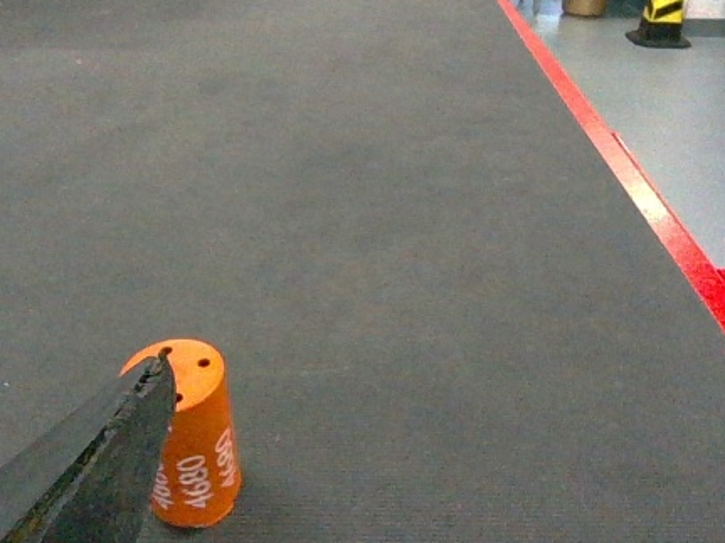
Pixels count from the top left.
The gripper tips — how far from the orange cap? 21.1 cm away.
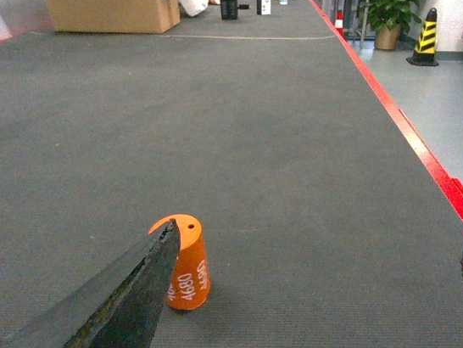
The gripper tips — how far from the cap @ x=188, y=263? 21.0 cm away.
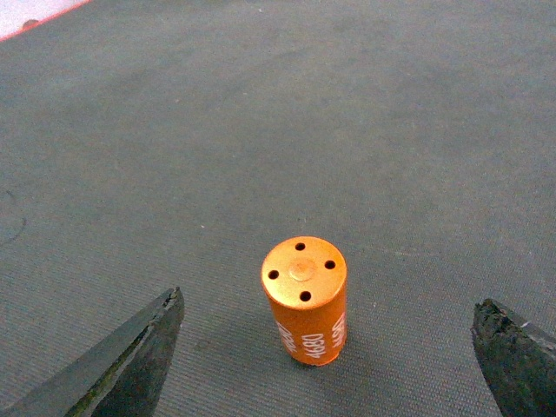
The gripper tips — how far from the cap @ x=306, y=300? 7.8 cm away.
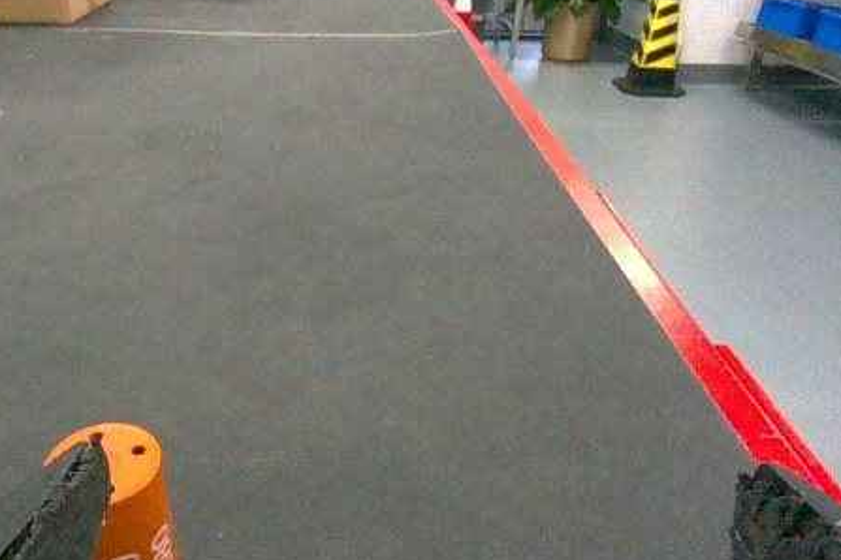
The gripper tips — how far from the orange cap @ x=130, y=534? 21.2 cm away.
